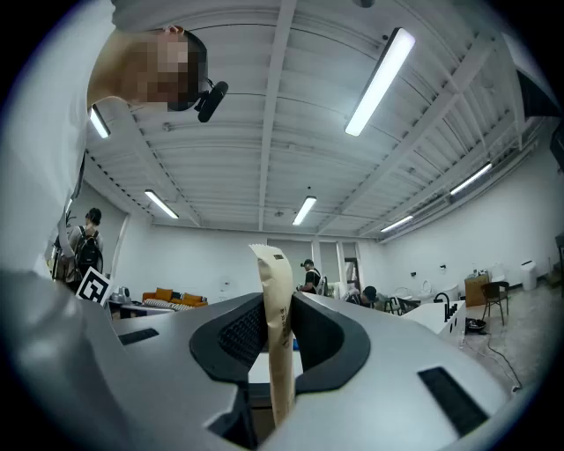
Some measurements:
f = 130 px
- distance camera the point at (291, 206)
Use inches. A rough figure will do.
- Roughly 126 in.
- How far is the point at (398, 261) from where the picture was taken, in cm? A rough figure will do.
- Roughly 383 cm.
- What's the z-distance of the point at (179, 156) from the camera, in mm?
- Roughly 1682 mm.
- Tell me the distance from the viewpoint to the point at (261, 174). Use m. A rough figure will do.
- Roughly 1.97 m.
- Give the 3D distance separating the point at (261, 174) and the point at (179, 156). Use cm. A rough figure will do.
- Roughly 141 cm.
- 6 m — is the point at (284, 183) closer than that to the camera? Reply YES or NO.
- YES.
